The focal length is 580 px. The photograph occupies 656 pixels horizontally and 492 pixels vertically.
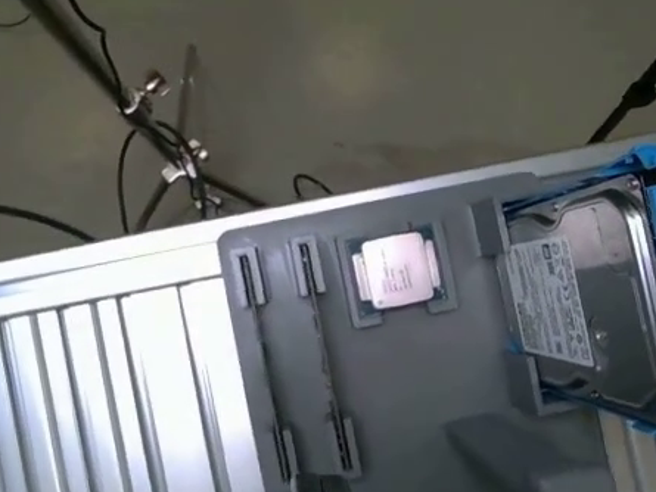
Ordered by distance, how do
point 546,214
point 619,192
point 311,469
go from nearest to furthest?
point 619,192 < point 546,214 < point 311,469

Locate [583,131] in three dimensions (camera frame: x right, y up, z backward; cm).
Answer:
(54.2, 24.3, -130.7)

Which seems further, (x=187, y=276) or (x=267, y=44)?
(x=267, y=44)

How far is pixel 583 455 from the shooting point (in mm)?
371

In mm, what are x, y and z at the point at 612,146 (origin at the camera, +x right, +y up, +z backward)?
(182, 64, -394)

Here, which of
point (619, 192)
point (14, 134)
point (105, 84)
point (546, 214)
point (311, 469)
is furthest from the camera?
point (14, 134)

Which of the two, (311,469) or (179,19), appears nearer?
(311,469)

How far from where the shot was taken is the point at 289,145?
125.2cm

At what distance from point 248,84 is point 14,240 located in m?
0.602

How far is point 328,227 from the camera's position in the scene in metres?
0.364

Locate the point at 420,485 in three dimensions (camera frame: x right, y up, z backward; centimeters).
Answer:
(5.7, -14.8, -35.8)

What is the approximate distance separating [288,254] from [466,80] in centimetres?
105.7

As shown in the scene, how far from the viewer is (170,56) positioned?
1.242m

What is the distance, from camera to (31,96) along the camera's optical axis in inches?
47.47

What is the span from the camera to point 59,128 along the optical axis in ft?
3.951

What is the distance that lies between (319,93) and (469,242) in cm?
95.9

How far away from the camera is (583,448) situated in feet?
1.220

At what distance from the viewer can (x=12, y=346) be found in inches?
13.77

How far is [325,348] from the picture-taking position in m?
0.358

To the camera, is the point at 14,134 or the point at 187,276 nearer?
the point at 187,276

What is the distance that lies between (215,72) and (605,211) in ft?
3.681

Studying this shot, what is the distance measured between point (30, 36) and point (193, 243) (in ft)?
3.666

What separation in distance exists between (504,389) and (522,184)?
5.06 inches
